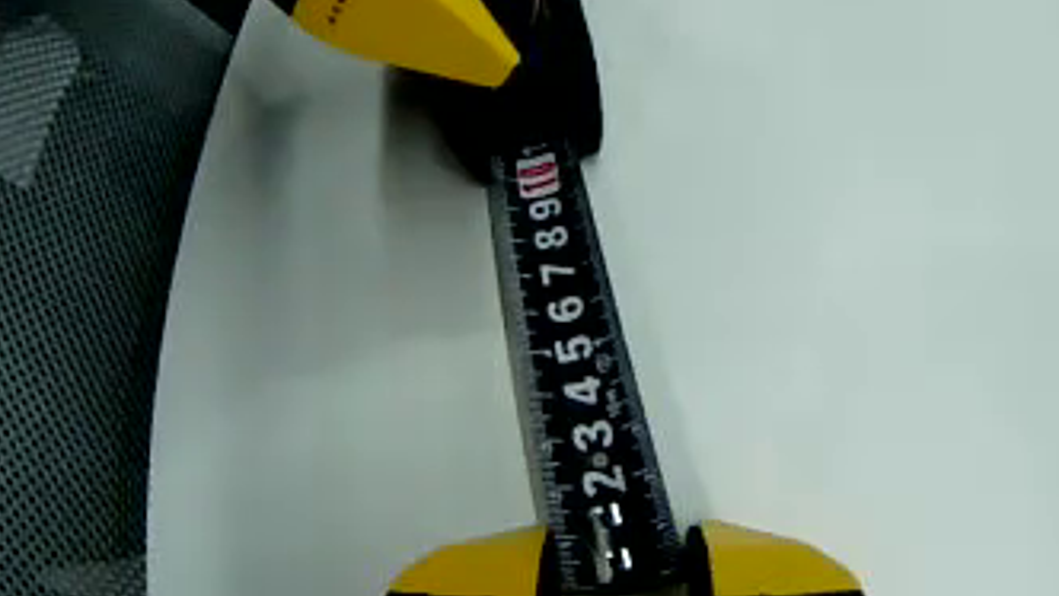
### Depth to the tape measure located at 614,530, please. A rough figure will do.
0.11 metres

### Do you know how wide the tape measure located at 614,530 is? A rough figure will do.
0.02 metres

